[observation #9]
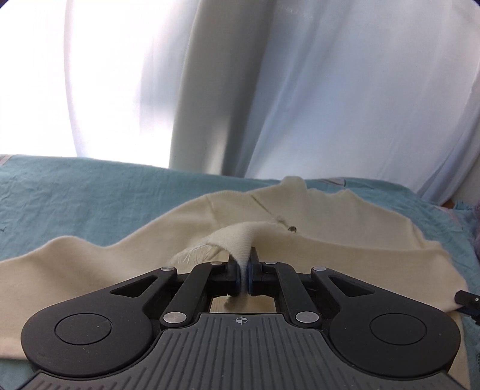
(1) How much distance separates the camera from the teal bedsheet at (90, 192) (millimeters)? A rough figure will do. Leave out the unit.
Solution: 239
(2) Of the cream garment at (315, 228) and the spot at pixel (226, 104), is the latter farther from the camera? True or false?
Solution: True.
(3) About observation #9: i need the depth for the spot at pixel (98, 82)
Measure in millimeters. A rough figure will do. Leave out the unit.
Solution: 242
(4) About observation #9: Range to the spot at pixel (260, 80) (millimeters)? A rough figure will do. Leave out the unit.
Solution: 300
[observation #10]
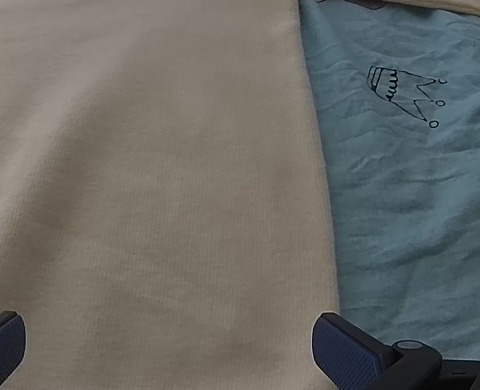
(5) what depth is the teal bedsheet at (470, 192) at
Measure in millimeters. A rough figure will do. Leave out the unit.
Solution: 240
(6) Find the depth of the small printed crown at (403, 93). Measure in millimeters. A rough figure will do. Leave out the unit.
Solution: 291
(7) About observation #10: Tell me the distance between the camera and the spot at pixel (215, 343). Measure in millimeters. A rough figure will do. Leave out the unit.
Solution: 191
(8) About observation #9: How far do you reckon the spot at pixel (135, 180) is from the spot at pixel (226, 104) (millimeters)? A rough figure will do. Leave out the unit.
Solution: 168
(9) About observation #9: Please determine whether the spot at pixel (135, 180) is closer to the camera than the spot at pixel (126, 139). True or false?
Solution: True.
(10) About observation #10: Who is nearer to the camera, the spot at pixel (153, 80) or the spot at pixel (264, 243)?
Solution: spot at pixel (264, 243)
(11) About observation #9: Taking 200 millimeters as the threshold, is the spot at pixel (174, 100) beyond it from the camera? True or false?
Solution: True.
